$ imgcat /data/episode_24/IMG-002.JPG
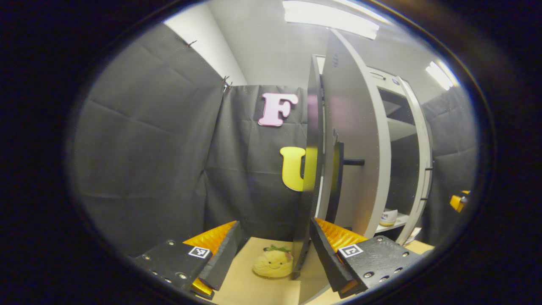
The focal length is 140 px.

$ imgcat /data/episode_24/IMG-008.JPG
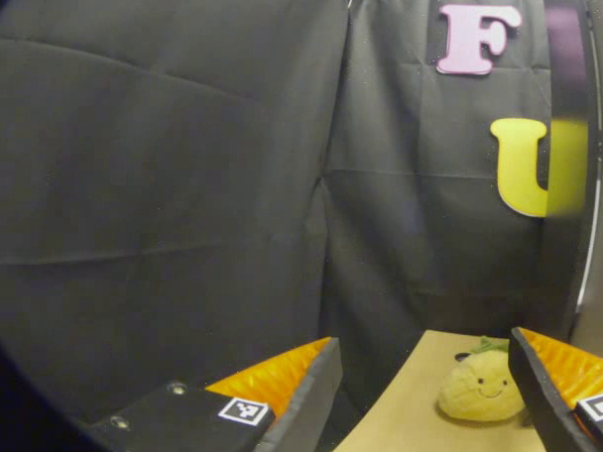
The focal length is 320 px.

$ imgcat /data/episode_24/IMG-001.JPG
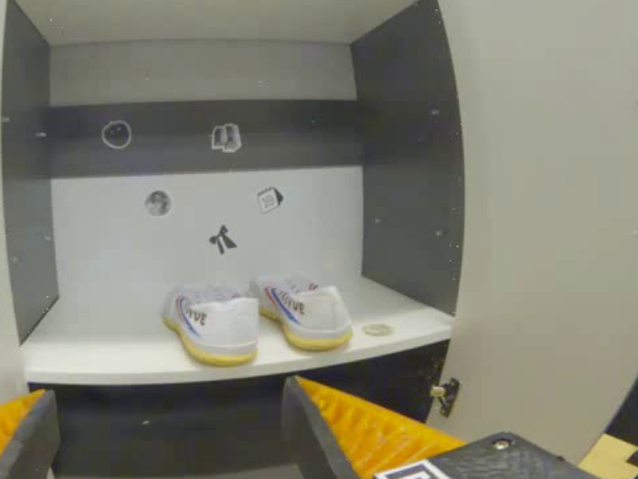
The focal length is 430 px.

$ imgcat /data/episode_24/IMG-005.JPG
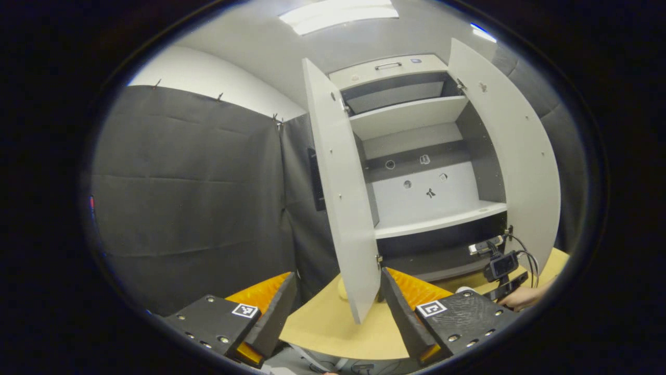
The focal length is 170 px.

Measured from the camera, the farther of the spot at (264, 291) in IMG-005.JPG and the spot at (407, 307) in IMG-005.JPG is the spot at (264, 291) in IMG-005.JPG.
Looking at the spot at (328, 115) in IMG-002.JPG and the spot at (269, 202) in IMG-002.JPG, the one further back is the spot at (269, 202) in IMG-002.JPG.
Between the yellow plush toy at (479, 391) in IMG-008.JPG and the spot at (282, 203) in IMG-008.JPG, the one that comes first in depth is the yellow plush toy at (479, 391) in IMG-008.JPG.
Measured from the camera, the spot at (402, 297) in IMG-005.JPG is 80 mm away.
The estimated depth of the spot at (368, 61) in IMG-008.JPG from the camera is 959 mm.
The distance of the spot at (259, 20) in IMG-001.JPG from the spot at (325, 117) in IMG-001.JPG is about 232 mm.
